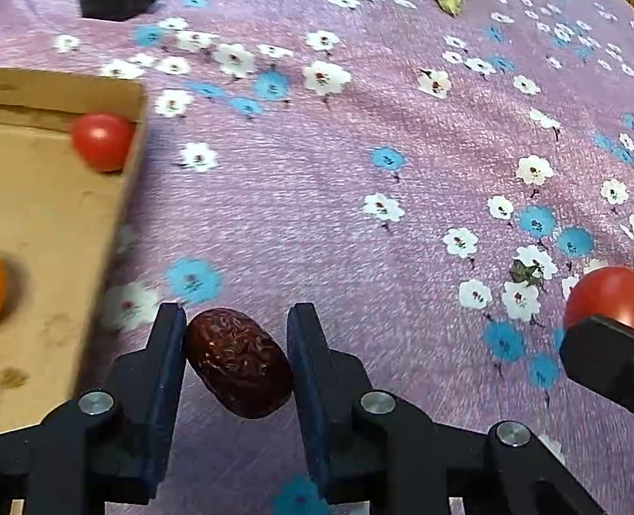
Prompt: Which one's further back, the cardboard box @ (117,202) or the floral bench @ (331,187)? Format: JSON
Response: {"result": "floral bench"}

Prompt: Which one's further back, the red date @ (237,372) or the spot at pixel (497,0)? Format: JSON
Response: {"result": "spot at pixel (497,0)"}

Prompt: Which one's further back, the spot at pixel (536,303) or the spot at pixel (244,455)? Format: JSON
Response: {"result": "spot at pixel (536,303)"}

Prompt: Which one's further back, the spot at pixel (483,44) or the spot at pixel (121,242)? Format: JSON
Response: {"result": "spot at pixel (483,44)"}

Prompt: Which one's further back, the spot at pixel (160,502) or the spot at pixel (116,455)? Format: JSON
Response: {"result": "spot at pixel (160,502)"}

